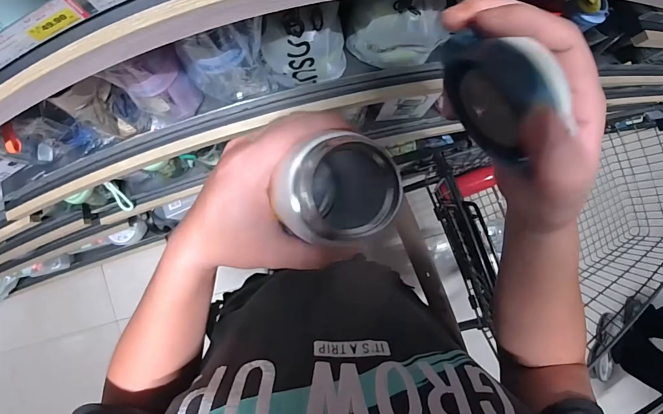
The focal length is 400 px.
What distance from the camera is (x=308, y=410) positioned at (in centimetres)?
21.0

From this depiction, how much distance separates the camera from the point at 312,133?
0.228 metres

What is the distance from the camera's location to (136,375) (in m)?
0.295

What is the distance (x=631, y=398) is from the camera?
1449 millimetres

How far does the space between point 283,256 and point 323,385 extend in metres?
0.087

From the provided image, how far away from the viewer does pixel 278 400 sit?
21.4 cm

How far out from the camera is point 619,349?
52.32 inches

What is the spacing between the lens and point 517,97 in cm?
14.7

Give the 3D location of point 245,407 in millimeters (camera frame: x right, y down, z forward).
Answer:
(-49, 114, 204)

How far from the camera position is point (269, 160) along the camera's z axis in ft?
0.762

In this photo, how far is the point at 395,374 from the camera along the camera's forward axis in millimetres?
244

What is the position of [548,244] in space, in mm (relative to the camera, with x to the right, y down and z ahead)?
(137, 19, 225)

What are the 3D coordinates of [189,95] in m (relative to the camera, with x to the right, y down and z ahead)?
(-0.180, -0.151, 0.485)
